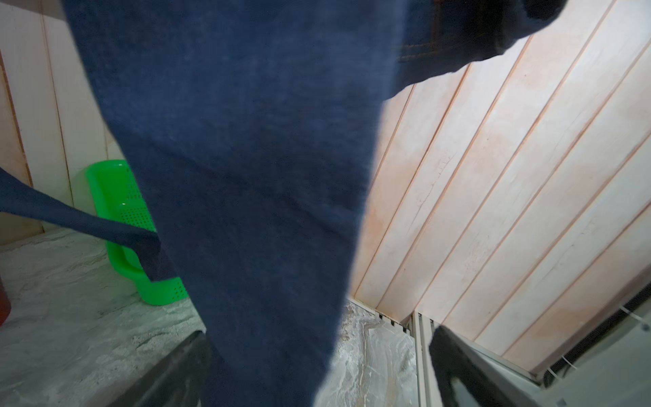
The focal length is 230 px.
- Calculate the distance from the spot at pixel [430, 179] to the spot at pixel [447, 147].
[A] 6 cm [B] 10 cm
- [A] 6 cm
- Distance, the spot at pixel [52, 247] to the spot at pixel [547, 336]?
[A] 65 cm [B] 96 cm
- [B] 96 cm
- Please tell me the depth of the spot at pixel [52, 247] as seen from the camera.
[A] 14 cm [B] 39 cm [C] 23 cm
- [B] 39 cm
- How far away does the spot at pixel [547, 336] sit from the point where this was shot?
[A] 22 cm [B] 47 cm [C] 32 cm [D] 69 cm
- [B] 47 cm
- What's the depth of the spot at pixel [579, 383] in this frame?
[A] 35 cm [B] 65 cm [C] 19 cm
- [C] 19 cm
- Has the spot at pixel [447, 147] got more than 58 cm of space between it and the camera?
[A] Yes [B] No
- [B] No
